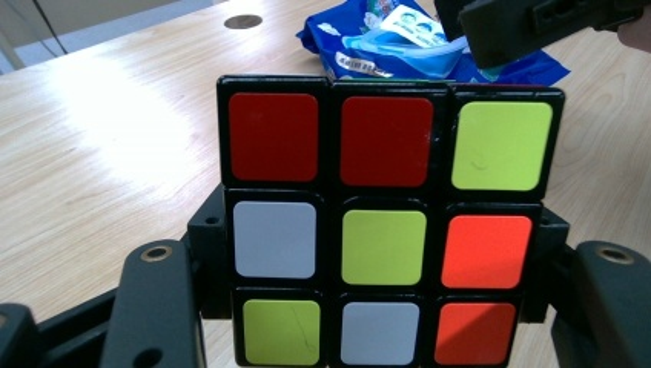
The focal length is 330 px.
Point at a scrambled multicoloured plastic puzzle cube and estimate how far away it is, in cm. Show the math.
Pixel: (386, 174)
Opposite edges: (226, 220), (536, 227)
Size in the image = √((536 - 226)² + (227 - 220)²) = 310 px
Actual size ≈ 6.4 cm
Distance = focal length · actual size / size in the image = 330 · 6.4 / 310 = 6.8 cm
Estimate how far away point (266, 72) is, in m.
0.335
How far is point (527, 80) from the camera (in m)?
0.267
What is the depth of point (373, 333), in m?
0.075
